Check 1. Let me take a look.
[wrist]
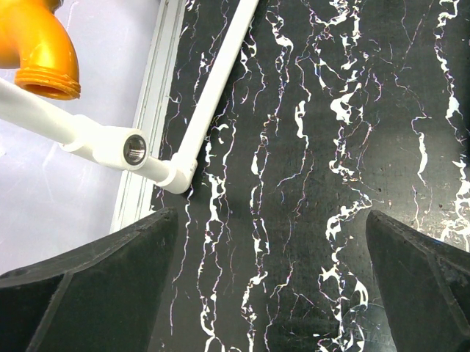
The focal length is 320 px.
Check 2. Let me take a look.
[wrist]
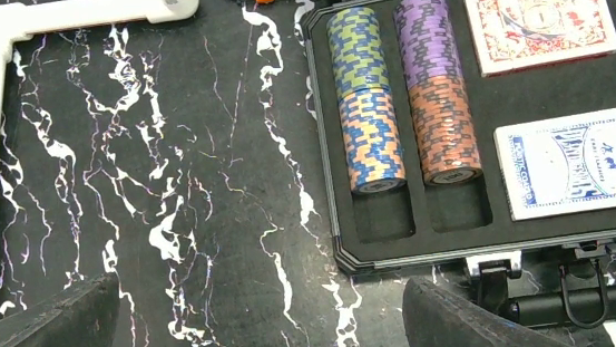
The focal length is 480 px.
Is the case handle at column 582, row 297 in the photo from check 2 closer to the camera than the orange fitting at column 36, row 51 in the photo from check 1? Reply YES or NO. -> NO
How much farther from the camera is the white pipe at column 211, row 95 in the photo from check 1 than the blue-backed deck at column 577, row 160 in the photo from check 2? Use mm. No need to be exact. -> 117mm
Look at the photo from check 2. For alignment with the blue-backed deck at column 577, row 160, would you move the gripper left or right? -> right
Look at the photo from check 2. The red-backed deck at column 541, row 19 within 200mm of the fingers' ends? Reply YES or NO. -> NO
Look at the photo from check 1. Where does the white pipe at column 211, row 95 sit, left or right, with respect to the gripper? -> left
